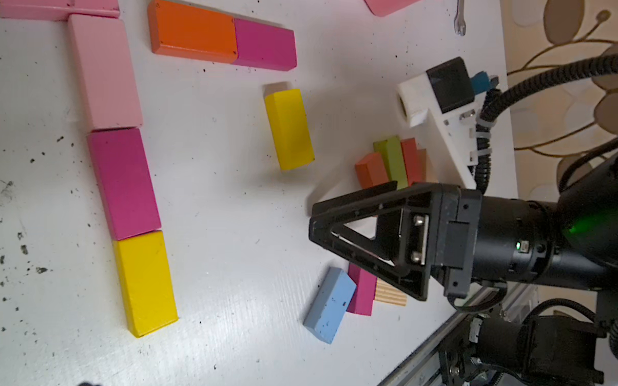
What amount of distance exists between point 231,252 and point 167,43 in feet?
0.475

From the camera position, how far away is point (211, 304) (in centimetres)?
24.6

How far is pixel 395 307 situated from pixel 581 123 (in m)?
0.517

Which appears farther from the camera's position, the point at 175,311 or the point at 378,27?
the point at 378,27

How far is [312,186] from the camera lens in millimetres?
323

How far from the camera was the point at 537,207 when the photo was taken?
0.881 ft

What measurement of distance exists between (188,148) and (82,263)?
9.8 cm

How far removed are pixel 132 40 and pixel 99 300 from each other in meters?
0.157

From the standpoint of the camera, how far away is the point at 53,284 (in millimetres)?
179

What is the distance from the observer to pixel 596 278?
0.250 metres

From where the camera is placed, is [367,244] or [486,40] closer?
[367,244]

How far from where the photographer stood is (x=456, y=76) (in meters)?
0.272

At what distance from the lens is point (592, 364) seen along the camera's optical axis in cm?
42.0

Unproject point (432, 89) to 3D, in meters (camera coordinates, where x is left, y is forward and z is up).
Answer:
(-0.090, 0.273, 0.072)

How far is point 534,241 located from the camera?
0.823 ft

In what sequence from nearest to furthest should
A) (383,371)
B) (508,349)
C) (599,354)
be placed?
(383,371) → (599,354) → (508,349)

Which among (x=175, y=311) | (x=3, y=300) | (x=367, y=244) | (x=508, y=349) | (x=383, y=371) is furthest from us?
(x=508, y=349)

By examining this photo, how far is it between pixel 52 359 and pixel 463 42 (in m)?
0.608

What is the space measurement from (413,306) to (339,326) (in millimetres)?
154

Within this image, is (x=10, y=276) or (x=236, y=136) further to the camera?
(x=236, y=136)

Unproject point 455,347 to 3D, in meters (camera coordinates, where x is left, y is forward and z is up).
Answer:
(-0.194, 0.482, -0.196)

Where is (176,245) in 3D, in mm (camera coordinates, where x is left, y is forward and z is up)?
(94, 230, -34)

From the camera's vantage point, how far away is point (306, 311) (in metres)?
0.311
